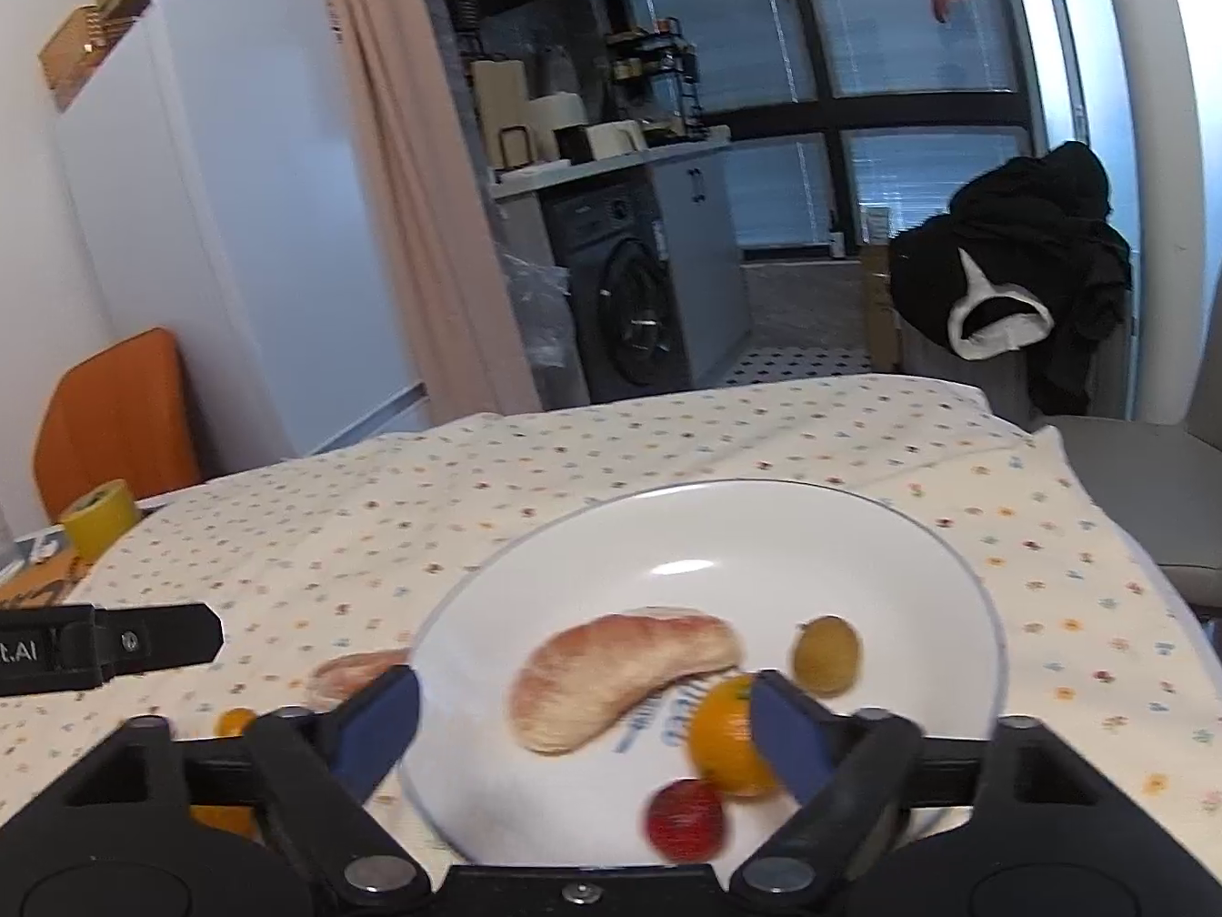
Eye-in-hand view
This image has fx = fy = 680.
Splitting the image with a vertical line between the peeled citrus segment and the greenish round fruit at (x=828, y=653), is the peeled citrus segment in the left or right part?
left

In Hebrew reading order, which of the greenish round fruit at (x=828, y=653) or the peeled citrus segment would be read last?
the peeled citrus segment

